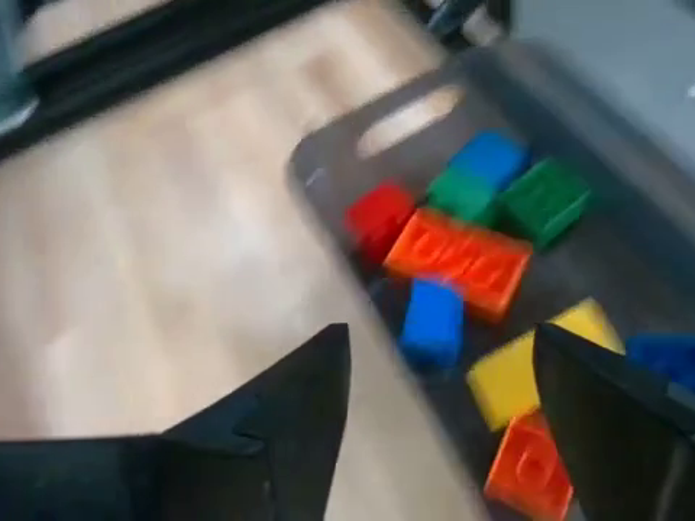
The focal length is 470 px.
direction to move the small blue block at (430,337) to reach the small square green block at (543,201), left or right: right
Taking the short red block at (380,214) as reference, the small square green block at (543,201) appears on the right side in the photo.
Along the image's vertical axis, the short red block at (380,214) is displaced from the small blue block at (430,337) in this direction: up.
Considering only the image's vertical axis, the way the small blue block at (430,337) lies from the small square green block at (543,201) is down.
